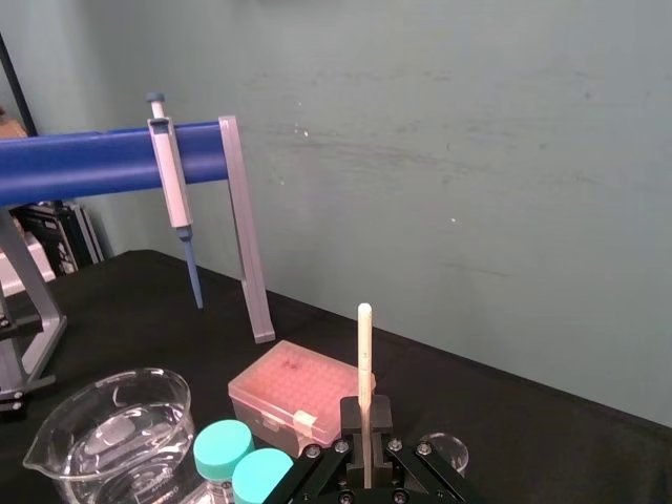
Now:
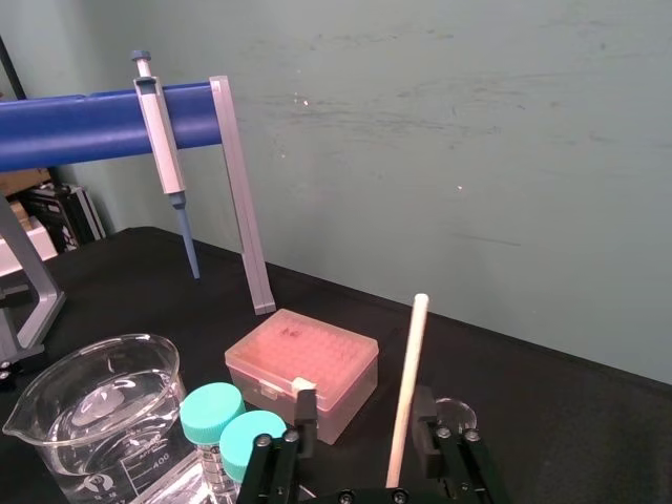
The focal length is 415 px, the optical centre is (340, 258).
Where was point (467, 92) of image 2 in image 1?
[461, 132]
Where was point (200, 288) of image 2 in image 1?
[200, 316]
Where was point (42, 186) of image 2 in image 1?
[40, 203]
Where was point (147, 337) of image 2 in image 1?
[161, 372]
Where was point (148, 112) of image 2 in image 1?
[160, 151]
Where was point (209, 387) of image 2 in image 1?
[221, 424]
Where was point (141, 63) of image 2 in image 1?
[155, 105]
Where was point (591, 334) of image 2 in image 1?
[579, 364]
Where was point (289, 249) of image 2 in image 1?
[285, 273]
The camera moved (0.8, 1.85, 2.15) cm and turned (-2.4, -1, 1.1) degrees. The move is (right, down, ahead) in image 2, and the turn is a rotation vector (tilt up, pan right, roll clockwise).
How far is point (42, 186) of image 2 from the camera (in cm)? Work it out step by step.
Same point in image 1: (40, 203)
Lens distortion: small
Corrected for the turn = (40, 203) rotated by (2.4, 1, -1.1) degrees = (48, 192)
Disparity in x = 48 - 42 = 6 px, too small to triangulate
Depth ≈ 156.9 cm
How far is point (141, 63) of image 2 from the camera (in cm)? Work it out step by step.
Same point in image 1: (155, 105)
Lens distortion: small
Corrected for the turn = (155, 105) rotated by (2.4, 1, -1.1) degrees = (158, 90)
Disparity in y = 90 - 63 = 27 px
Pixels from centre = 90 - 258 = -168 px
Depth = (focal length * move down - pixels from centre * move ahead) / disparity = (415 * 1.85 - (-168) * 2.15) / 27 = (767.75 - (-361.2)) / 27 = 1128.95 / 27 = 41.8 cm
